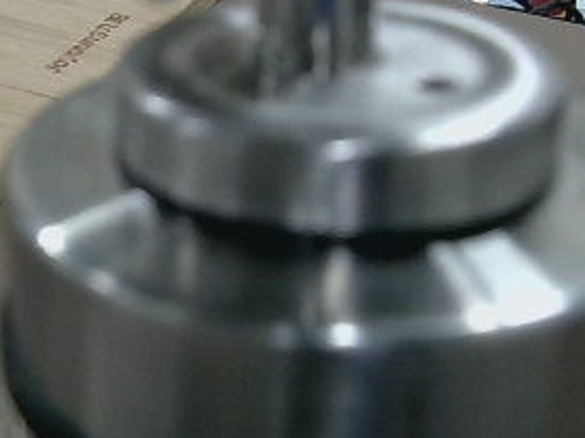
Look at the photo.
distance camera to the spot at (400, 16): 28.0 centimetres
camera depth of the spot at (137, 225): 22.8 centimetres
distance from camera to the spot at (426, 203): 23.0 centimetres
the spot at (184, 72) range from camera: 23.7 centimetres
the spot at (357, 44) depth from viewpoint: 23.1 centimetres
